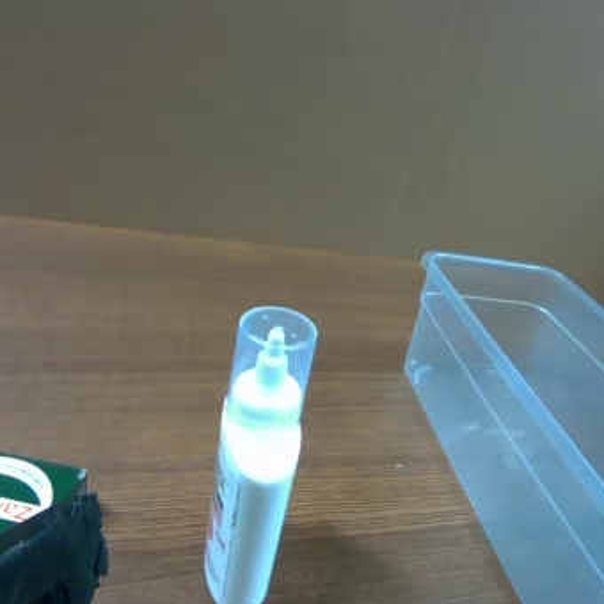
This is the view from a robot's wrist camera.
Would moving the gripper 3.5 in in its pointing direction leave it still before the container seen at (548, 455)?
yep
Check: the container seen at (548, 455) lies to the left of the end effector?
nope
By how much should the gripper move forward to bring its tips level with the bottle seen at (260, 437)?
10.3 cm
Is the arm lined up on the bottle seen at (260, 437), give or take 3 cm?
nope
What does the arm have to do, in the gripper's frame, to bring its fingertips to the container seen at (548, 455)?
right: 8.2 cm, down: 11.5 cm, forward: 15.8 cm
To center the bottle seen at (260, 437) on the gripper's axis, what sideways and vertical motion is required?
left: 4.6 cm, down: 6.1 cm
